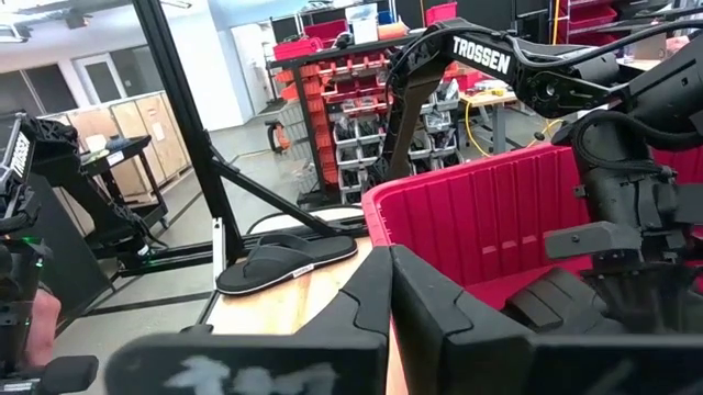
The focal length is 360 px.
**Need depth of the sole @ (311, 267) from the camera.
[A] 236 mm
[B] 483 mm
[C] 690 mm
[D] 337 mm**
C

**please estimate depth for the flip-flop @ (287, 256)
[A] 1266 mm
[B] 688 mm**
B

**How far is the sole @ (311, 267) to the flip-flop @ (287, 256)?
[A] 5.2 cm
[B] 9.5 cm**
A

